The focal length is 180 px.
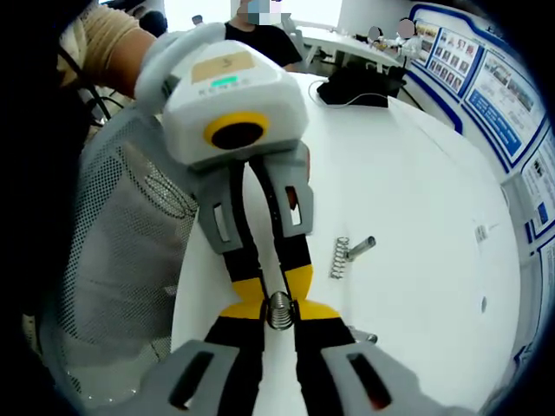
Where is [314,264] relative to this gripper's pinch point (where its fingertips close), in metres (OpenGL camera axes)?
(0.036, 0.001, -0.085)

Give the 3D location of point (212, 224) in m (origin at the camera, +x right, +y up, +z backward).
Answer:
(-0.046, -0.008, -0.117)

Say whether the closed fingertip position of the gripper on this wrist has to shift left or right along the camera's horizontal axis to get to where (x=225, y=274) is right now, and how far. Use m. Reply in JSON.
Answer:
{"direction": "left", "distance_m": 0.069}

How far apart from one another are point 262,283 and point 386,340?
194mm

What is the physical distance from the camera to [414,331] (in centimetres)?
16.6

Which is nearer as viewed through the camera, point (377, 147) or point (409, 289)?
point (409, 289)

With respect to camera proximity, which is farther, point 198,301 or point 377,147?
point 377,147

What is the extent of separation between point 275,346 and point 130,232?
22.6cm

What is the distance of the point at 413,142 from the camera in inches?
13.76

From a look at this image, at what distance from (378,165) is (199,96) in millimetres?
326

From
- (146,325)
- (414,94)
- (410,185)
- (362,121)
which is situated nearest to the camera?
(146,325)

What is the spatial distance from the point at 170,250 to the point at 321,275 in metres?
0.250

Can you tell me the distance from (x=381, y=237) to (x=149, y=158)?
330 millimetres

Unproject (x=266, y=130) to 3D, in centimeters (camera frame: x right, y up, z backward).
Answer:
(-0.7, 3.9, -7.8)

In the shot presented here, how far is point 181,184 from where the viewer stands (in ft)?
0.772

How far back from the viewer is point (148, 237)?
216 mm

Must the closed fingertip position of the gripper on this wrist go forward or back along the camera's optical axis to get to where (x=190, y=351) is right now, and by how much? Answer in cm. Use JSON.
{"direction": "back", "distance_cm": 8.1}

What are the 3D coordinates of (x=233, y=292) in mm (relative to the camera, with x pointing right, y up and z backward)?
(-54, -90, -191)

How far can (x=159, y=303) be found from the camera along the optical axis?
211 millimetres

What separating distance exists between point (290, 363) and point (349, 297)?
10.6 cm

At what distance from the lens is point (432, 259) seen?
0.710 feet

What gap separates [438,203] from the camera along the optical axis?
10.57 inches

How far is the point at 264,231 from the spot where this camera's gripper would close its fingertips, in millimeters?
112

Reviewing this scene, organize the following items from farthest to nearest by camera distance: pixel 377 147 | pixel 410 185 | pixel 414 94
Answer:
pixel 414 94 → pixel 377 147 → pixel 410 185

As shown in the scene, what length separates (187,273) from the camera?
0.196 m

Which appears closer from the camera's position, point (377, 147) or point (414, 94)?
point (377, 147)

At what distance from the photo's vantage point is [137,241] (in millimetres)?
190
